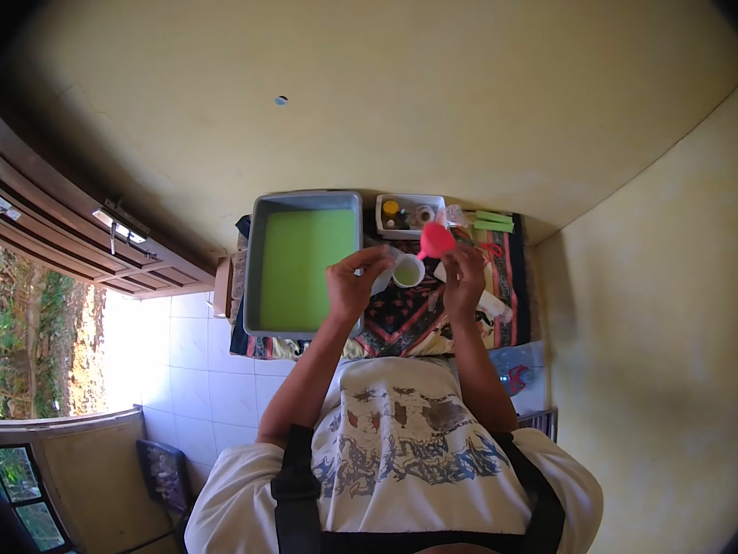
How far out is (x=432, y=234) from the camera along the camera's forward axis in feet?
1.791

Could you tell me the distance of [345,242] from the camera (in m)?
0.852

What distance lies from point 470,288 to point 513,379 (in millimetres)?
730

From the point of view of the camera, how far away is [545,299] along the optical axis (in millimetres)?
1171

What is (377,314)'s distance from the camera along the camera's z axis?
0.814m

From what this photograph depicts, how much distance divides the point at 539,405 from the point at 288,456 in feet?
4.223

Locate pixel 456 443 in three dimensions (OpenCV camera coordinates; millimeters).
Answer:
(99, 192, 276)

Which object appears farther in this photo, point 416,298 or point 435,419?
point 416,298

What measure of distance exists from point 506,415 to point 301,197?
0.733 meters

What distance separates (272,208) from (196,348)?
118.0cm

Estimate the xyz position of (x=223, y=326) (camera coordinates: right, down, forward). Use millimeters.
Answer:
(-840, 278, 1462)

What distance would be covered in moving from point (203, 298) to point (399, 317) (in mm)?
1269

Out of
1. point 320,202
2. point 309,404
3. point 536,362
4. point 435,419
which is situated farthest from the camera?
point 536,362

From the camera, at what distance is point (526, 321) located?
0.828 metres

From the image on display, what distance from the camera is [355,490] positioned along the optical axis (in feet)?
0.699

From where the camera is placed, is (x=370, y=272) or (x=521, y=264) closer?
(x=370, y=272)

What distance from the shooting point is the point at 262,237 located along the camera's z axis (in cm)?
78.9

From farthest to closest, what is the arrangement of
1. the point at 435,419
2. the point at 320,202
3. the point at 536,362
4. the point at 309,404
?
the point at 536,362 > the point at 320,202 > the point at 309,404 > the point at 435,419

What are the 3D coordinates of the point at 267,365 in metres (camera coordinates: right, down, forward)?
(-0.549, 0.471, 1.403)

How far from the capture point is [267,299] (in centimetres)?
85.1

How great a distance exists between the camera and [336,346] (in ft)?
1.430

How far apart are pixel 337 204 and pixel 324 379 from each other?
0.518 m
